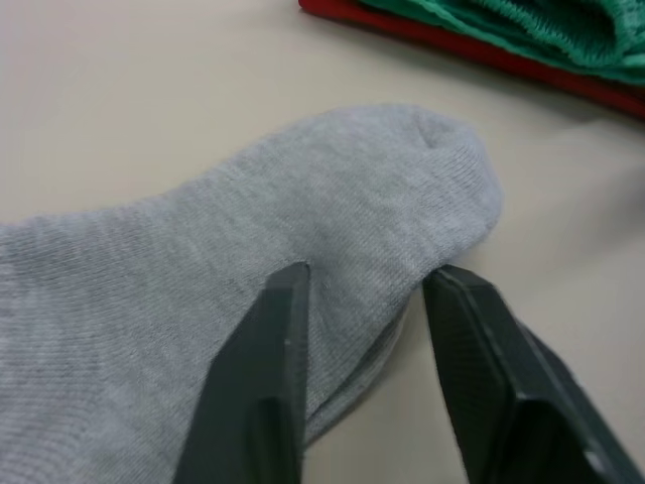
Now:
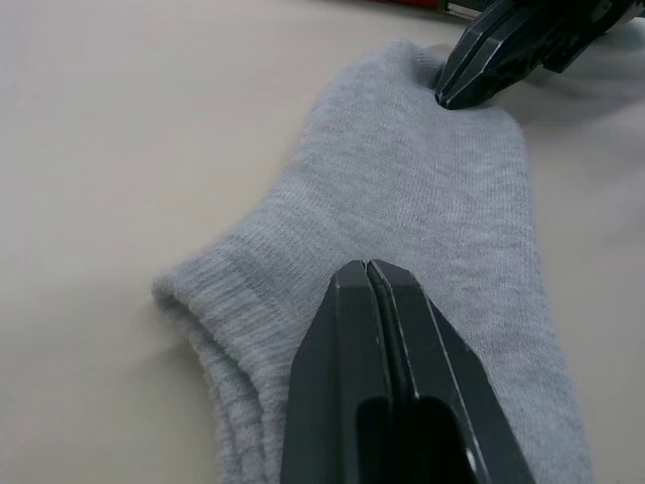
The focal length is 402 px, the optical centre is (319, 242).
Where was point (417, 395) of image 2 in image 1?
on the gripper
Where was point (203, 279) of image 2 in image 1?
moved
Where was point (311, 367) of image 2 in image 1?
on the gripper
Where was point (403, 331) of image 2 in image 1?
on the gripper
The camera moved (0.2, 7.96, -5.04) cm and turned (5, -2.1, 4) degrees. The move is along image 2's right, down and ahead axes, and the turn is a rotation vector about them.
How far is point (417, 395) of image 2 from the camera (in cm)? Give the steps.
Same point in image 1: it moves with the camera, so can't triangulate
Depth by eye: about 5.7 cm
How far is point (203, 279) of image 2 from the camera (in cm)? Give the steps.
Same point in image 1: it moved, so can't triangulate
Depth by eye: about 8.1 cm
